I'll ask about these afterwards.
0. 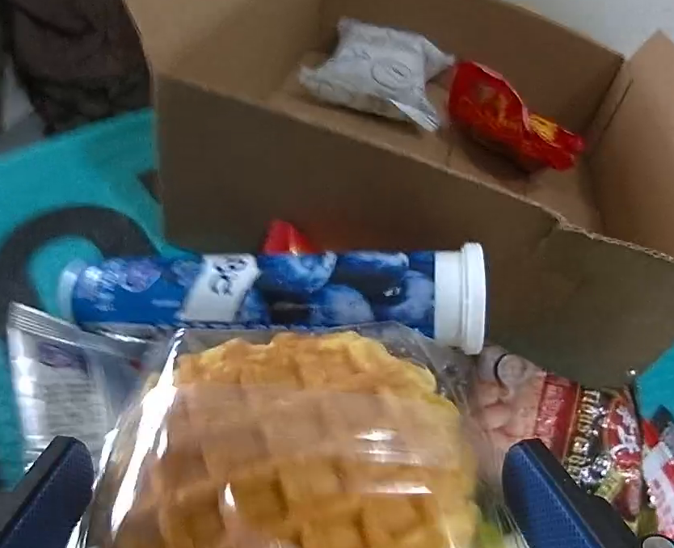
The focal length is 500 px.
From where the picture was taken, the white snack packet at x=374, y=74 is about 281 mm away.
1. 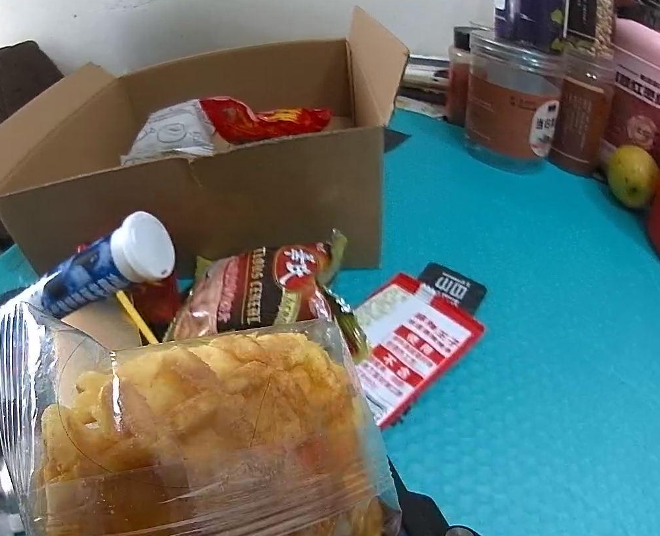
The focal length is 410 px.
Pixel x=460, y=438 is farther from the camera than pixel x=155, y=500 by 104 mm.
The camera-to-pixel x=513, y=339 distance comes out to 197 mm.
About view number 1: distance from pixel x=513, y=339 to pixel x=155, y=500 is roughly 190 mm
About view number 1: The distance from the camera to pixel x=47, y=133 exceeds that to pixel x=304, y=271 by 87 mm.
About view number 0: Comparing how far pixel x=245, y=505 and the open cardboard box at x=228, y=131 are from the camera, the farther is the open cardboard box at x=228, y=131.
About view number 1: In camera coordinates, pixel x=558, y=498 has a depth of 134 mm.
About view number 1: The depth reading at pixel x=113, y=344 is 156 mm.
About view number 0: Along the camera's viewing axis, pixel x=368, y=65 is 283 mm out.
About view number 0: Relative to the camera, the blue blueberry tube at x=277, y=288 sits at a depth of 145 mm.
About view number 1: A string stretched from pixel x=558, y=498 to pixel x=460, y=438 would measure 55 mm.
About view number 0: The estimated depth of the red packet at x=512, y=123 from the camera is 269 mm.
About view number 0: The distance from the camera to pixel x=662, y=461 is 184 mm.
